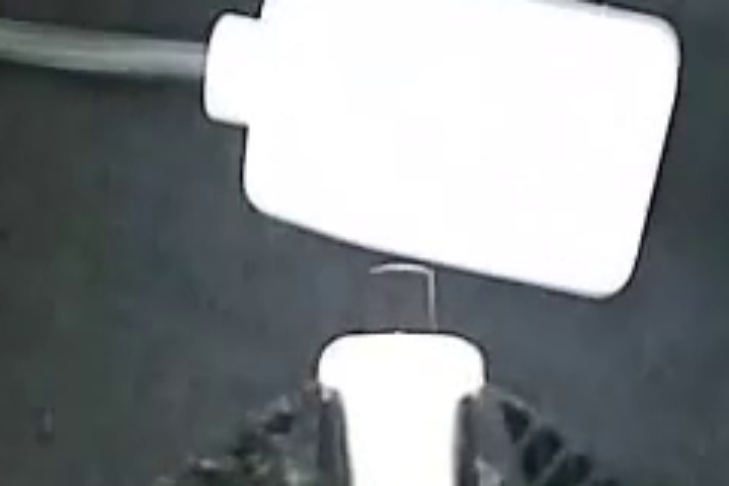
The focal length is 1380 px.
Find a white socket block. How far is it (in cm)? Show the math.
Pixel: (448, 126)
Edges: (206, 71), (658, 165)
Size in the image = √((658 - 206)² + (165 - 71)²) = 462 px
Actual size ≈ 5.5 cm
Distance from the camera = focal length × actual size / size in the image = 1380 × 5.5 / 462 = 16.4 cm
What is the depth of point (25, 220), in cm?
18.8
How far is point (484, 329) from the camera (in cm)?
19.2
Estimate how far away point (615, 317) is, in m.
0.190
